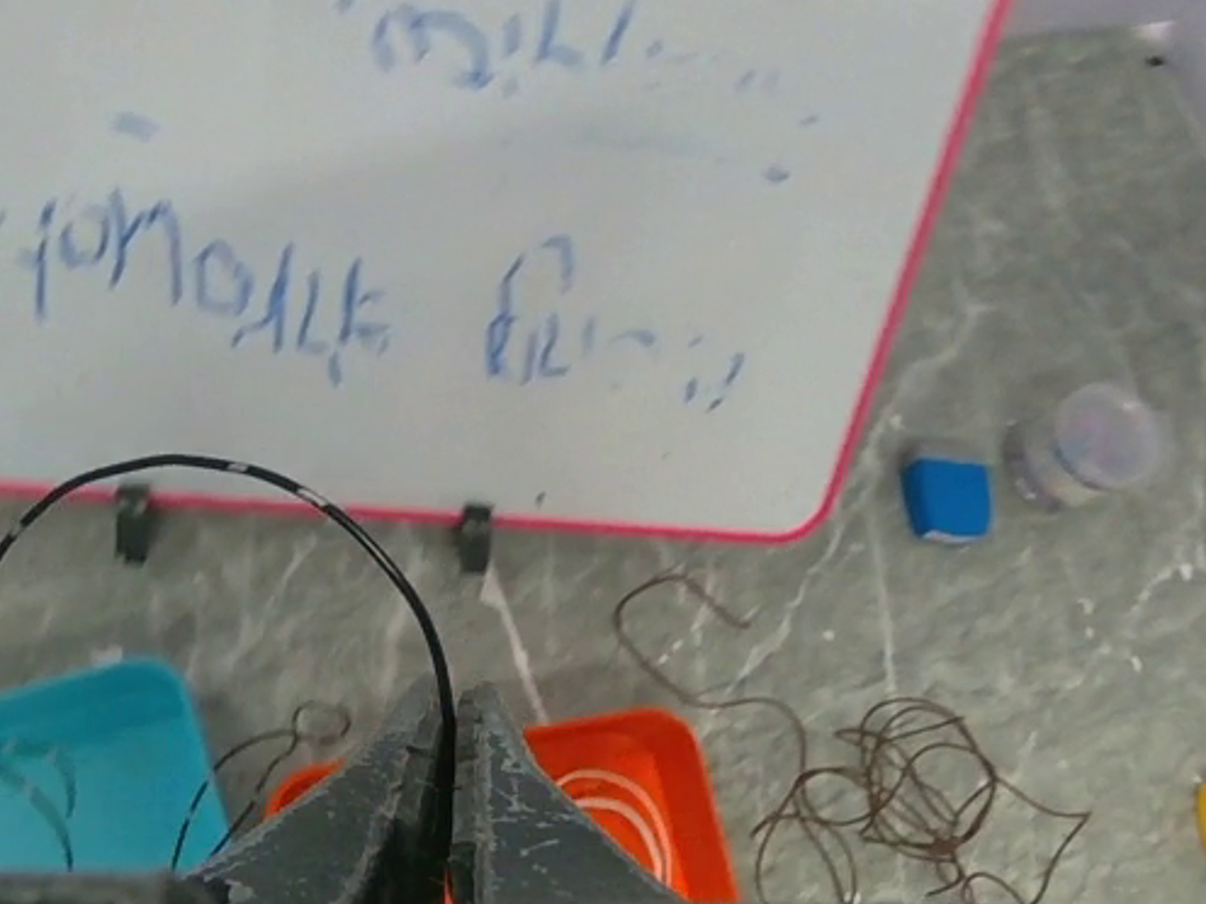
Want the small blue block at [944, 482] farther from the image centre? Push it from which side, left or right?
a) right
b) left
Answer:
b
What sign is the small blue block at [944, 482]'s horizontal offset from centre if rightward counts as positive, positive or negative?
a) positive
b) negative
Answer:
a
